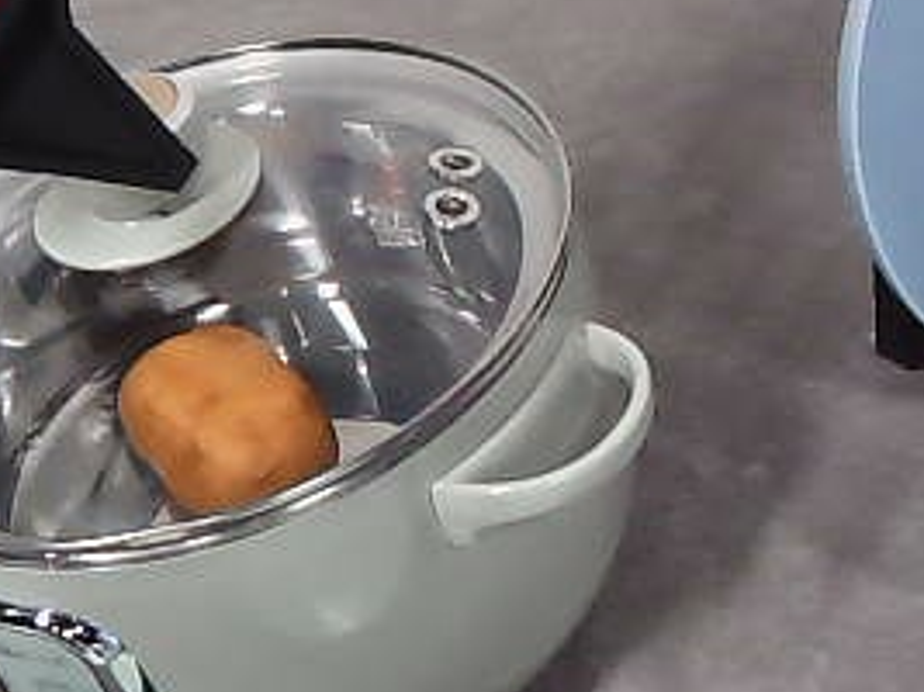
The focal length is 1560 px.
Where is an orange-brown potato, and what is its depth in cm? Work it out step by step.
Pixel: (212, 410)
Endpoints: (143, 456), (301, 377)
Span in the image = √((301 − 143)² + (456 − 377)²) = 177 px
Real span ≈ 6.0 cm
Depth = focal length × real span ÷ span in the image = 1560 × 6.0 ÷ 177 = 52.9 cm
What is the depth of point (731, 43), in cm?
73.5
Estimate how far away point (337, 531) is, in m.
0.402
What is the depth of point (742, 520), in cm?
53.0
